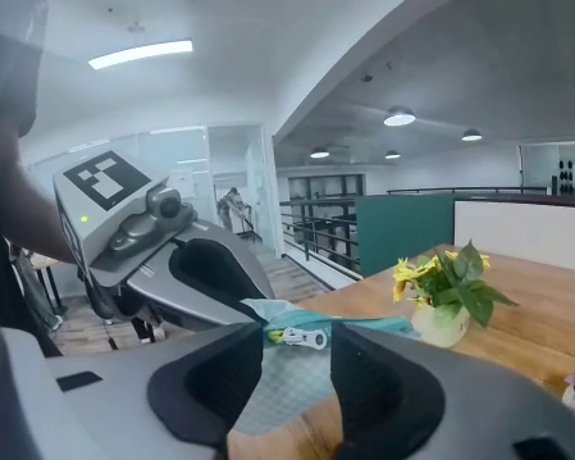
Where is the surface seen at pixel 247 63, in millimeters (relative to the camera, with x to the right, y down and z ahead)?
(-660, -2635, 2479)

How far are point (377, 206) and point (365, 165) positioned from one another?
4.554 meters

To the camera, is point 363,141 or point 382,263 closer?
point 382,263

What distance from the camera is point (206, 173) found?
3.008 meters

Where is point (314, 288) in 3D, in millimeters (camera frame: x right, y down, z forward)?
(318, 707, 2244)

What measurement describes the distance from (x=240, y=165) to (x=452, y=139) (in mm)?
5270

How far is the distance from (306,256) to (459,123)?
4.989m

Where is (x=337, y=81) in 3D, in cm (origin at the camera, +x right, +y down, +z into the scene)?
(49.5, -152.1, 164.5)

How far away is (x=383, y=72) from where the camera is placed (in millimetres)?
2504

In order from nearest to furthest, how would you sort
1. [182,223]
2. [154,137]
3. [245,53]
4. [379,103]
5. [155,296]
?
[155,296]
[182,223]
[245,53]
[154,137]
[379,103]

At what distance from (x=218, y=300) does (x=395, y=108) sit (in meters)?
3.698

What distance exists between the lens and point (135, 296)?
0.400ft

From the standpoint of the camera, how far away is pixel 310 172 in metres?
5.131

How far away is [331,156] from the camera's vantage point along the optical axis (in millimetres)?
5086

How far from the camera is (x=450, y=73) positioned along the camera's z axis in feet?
6.989

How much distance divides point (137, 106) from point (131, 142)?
1.921 feet

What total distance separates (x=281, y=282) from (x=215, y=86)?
127.43 inches

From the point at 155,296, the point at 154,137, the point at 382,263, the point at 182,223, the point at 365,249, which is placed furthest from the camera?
the point at 154,137

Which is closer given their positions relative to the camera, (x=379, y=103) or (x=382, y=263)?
(x=382, y=263)

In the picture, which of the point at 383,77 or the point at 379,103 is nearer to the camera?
the point at 383,77

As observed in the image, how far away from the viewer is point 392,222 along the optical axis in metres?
1.082

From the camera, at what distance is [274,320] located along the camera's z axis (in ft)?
0.386

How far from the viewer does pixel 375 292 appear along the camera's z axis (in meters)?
0.510
